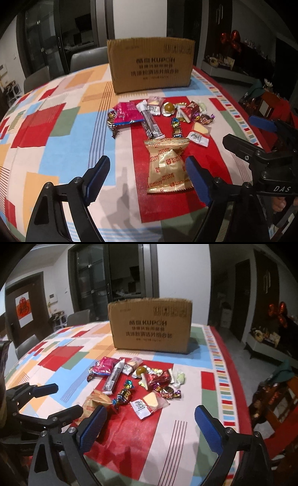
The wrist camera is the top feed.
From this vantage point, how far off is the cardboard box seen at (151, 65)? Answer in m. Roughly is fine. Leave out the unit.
0.27
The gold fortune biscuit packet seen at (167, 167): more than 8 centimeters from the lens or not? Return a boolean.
true
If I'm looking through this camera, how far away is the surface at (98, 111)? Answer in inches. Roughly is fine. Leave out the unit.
10
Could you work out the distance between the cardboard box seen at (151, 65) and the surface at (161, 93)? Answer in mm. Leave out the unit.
86
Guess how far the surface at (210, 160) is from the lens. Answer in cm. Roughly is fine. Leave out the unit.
17
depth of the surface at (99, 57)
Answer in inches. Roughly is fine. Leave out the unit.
23
